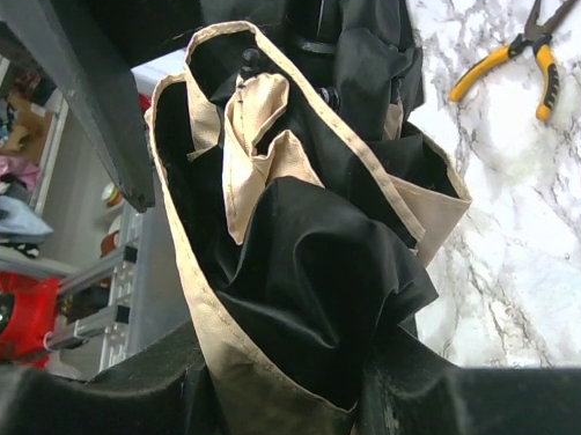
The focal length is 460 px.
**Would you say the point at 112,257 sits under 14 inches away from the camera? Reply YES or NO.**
NO.

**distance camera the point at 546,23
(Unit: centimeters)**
45.9 centimeters.

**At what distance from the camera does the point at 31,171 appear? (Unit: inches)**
81.5 inches.

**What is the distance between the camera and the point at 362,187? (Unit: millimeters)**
93 millimeters.

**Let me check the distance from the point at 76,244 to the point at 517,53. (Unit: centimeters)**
230.0 centimeters.

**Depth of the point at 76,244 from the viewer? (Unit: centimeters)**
233.3 centimeters.

